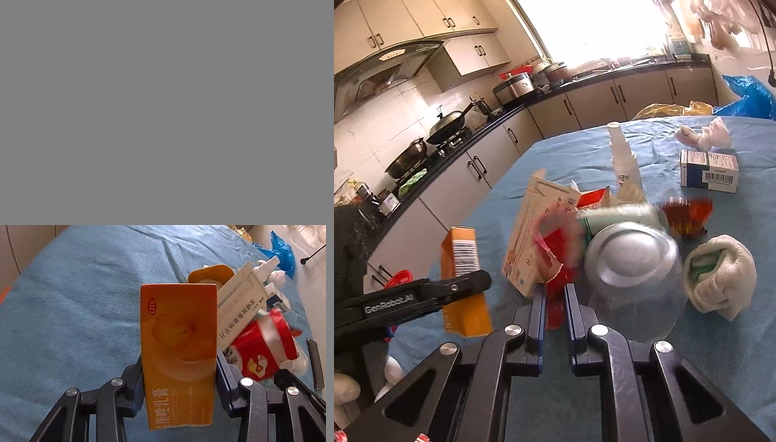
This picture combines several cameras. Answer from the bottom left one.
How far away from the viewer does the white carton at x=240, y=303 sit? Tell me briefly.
That's 15.7 centimetres.
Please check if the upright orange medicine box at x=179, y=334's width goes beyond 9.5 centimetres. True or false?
False
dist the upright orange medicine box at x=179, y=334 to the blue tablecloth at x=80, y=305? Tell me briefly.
11.1 centimetres or so.
